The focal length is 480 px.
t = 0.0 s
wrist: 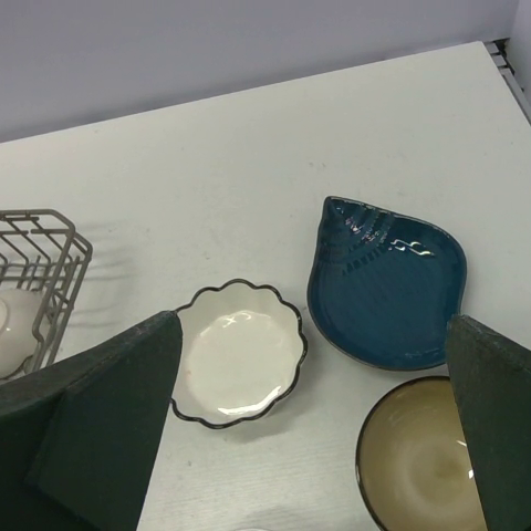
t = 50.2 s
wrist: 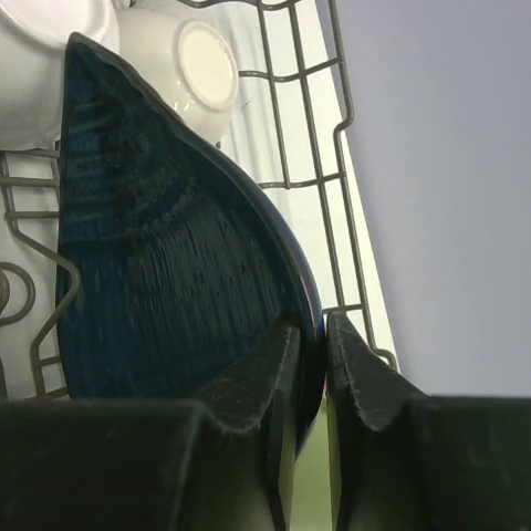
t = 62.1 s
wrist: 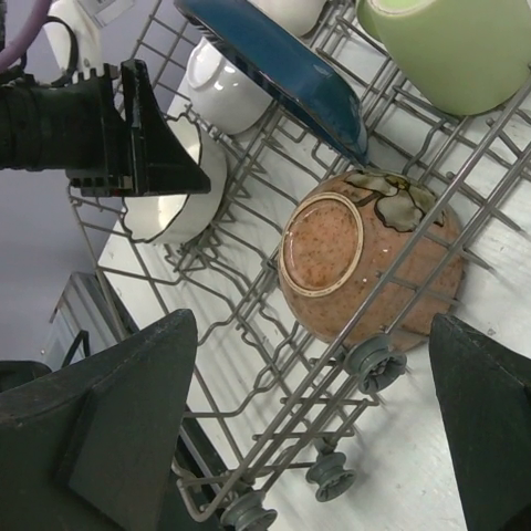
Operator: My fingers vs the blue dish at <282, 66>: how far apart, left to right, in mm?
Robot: Left: 18 mm.
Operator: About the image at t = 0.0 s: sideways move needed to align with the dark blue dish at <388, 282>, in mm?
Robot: Right: 69 mm.
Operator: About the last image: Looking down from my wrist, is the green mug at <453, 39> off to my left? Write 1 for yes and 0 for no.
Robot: 0
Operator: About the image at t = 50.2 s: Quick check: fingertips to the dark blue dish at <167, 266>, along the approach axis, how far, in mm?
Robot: 33 mm.
